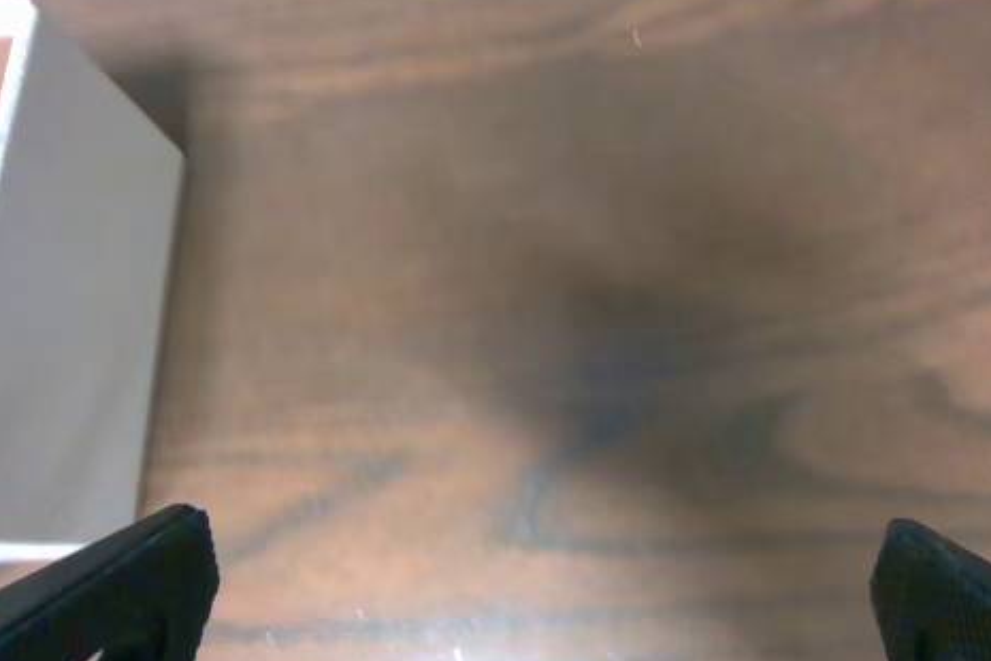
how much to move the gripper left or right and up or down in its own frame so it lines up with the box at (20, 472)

left: 16.5 cm / down: 6.5 cm

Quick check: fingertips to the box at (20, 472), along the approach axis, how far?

10.6 cm

